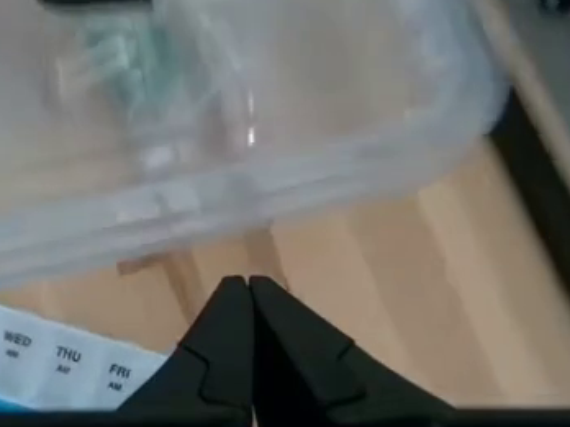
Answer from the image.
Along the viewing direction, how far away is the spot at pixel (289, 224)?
Roughly 31.0 cm from the viewpoint.
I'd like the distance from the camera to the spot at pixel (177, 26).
The depth is 33.1 cm.
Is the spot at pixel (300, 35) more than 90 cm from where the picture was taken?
Nope
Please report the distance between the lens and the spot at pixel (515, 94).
The depth is 35.0 cm.
